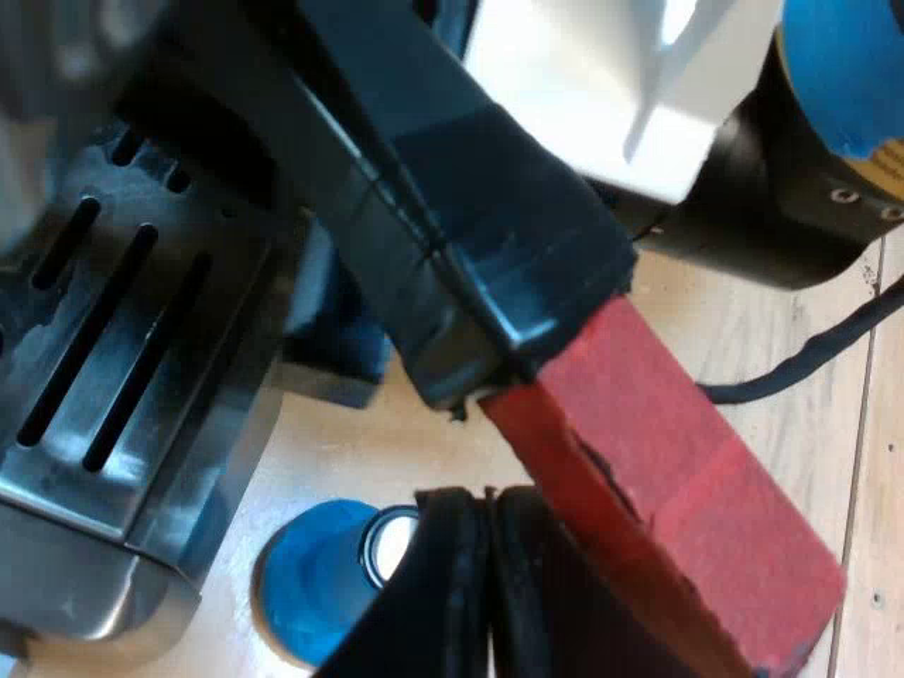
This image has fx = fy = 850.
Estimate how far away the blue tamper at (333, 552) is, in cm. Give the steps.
Actual span ≈ 4.9 cm
Edge pixels: (269, 639), (370, 504)
Apparent span = √((370 − 269)² + (639 − 504)²) = 169 px
Distance = focal length × actual span / apparent span = 850 × 4.9 / 169 = 24.6 cm
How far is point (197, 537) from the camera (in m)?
0.217
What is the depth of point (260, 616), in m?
0.257
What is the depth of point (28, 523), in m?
0.195
